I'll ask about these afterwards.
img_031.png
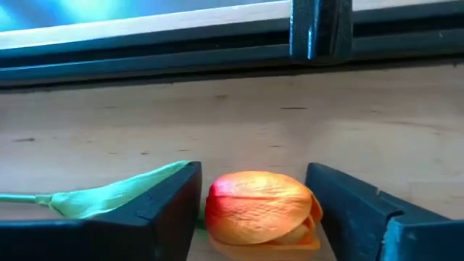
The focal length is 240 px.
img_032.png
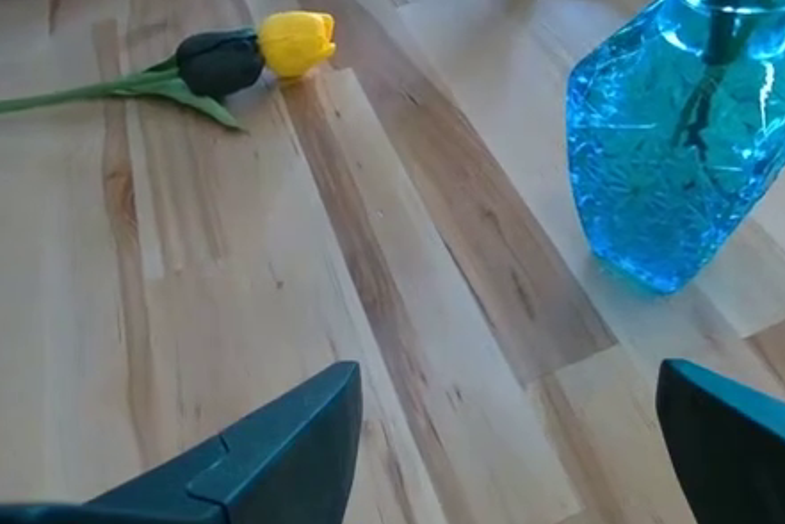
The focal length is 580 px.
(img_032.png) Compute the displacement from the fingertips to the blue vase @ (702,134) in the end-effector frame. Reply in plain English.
58 millimeters to the right, 39 millimeters up and 76 millimeters forward in the hand's frame.
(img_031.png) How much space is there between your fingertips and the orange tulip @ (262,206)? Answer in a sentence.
Distance is 26 millimeters.
